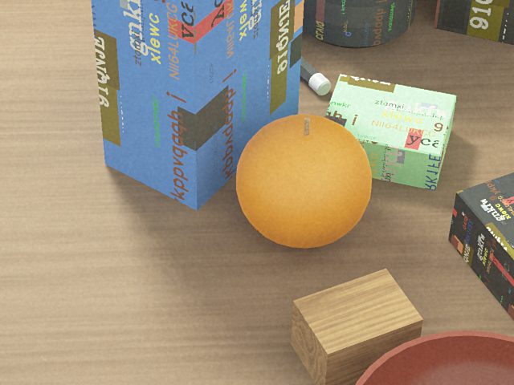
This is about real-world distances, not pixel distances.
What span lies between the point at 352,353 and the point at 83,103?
0.251 m

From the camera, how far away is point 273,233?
665 millimetres

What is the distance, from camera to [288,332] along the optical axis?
2.133ft

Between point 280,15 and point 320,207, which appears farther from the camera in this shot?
point 280,15

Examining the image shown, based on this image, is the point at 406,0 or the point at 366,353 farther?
the point at 406,0

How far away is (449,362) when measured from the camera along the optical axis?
60.8 cm

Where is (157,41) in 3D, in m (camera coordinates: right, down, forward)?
(-0.048, -0.074, 0.645)

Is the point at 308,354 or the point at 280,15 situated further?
the point at 280,15

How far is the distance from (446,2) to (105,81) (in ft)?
0.782

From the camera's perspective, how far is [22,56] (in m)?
0.802

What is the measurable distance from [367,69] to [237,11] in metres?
0.165

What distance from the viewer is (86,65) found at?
79.7 centimetres

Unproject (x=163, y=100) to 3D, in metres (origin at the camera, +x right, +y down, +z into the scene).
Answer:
(-0.047, -0.046, 0.670)

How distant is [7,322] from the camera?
2.137ft

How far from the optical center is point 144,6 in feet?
2.084

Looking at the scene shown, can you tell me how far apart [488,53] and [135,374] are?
1.052ft

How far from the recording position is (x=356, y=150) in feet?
2.182

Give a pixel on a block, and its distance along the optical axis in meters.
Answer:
(352, 327), 0.612 meters
